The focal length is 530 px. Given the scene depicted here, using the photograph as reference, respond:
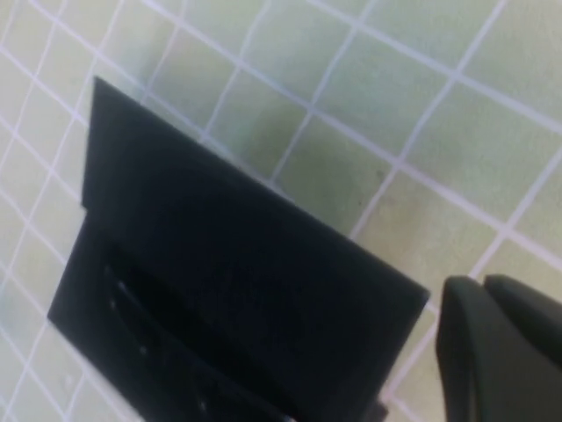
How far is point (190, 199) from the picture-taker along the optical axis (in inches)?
8.97

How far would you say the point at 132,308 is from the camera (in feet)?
0.840

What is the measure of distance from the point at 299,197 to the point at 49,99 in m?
0.217

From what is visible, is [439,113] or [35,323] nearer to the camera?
[439,113]

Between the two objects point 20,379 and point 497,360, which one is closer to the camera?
point 497,360

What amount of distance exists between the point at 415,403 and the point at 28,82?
33.8cm

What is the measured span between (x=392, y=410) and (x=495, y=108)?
12.9cm

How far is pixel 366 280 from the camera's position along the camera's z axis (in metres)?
0.187

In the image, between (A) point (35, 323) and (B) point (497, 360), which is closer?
(B) point (497, 360)

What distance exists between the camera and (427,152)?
0.221 m

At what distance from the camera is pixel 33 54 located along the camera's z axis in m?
0.384

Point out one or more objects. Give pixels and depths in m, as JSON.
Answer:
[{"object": "case", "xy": [238, 291], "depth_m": 0.217}]

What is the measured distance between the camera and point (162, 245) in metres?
0.239

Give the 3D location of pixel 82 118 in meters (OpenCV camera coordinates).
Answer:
(-0.128, -0.068, 0.351)

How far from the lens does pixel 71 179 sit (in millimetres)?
356

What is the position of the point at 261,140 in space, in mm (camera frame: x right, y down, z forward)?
(-9, -42, 270)

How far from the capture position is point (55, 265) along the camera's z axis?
0.363 metres

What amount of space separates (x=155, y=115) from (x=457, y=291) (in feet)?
0.719
